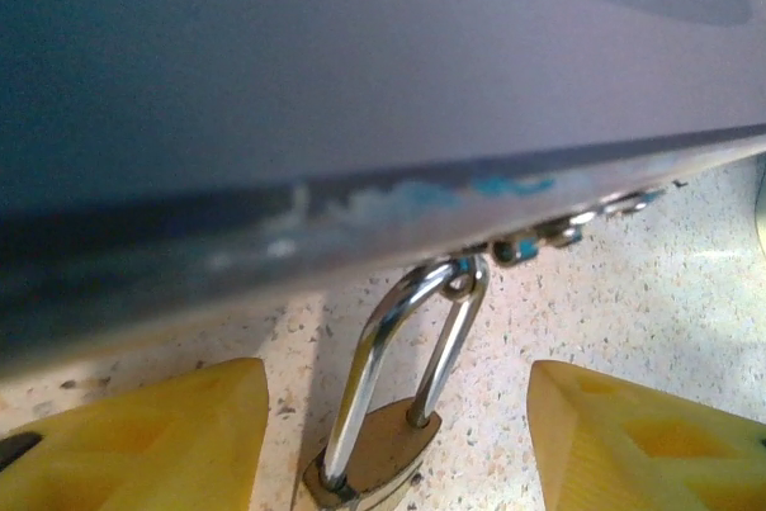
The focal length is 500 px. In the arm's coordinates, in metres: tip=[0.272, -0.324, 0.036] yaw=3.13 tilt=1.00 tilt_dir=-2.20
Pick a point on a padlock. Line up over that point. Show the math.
Padlock: at (367, 463)
Where the gripper would land: (322, 380)
Gap right in the image ≈ 0.004 m
Gap up in the image ≈ -0.016 m
Image right, in the arm's axes = (cos(yaw), sin(yaw)) = (cos(3.13), sin(3.13)) = (-1.000, 0.012)
Image up, in the arm's axes = (-sin(yaw), cos(yaw)) = (-0.012, -1.000)
Move = gap right · image right + gap up · image up = 0.004 · (-1.000, 0.012) + (-0.016) · (-0.012, -1.000) = (-0.004, 0.016) m
New position = tip + move = (0.272, -0.324) + (-0.004, 0.016) = (0.268, -0.308) m
Distance to move = √((-0.004)² + 0.016²) = 0.016 m
Already lined up (within 0.02 m)? 0.016 < 0.02, so yes
